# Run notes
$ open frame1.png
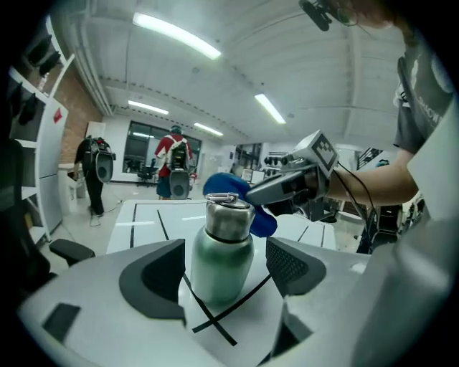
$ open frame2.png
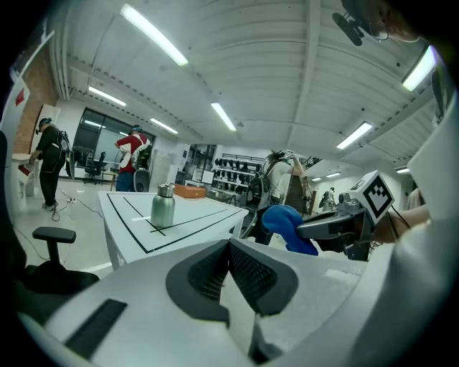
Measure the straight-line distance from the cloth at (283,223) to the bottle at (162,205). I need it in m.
0.32m.

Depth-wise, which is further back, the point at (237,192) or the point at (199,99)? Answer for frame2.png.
The point at (237,192).

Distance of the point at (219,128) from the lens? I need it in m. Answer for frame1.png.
4.07m.

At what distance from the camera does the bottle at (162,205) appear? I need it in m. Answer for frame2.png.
0.30m.

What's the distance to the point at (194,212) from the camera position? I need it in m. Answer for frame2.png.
0.54m.

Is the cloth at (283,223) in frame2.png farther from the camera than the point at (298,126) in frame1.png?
No.

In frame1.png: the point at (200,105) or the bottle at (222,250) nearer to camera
The bottle at (222,250).

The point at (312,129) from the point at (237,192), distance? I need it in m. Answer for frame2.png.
3.02m.

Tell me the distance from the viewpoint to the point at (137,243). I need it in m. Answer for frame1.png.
0.17m.

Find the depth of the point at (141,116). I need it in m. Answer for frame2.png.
3.13m.

